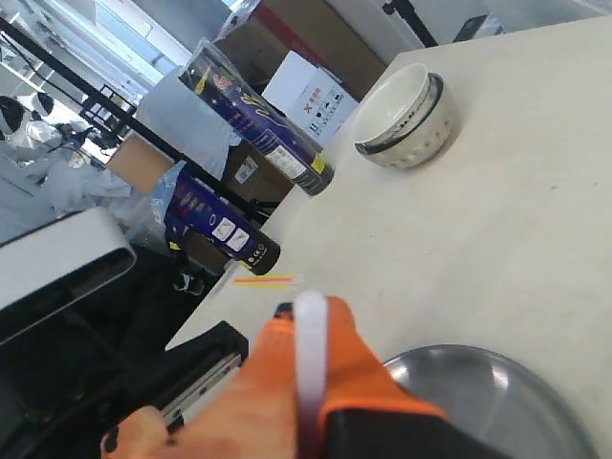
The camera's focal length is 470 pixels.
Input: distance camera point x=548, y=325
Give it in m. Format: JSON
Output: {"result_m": 0.346}
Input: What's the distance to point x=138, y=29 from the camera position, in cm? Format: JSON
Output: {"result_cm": 393.8}
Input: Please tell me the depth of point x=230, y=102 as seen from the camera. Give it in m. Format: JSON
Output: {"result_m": 0.693}
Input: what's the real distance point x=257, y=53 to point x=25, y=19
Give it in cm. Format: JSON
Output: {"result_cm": 373.9}
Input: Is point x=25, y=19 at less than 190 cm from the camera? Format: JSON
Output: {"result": false}
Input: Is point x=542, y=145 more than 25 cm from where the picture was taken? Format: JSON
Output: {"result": true}
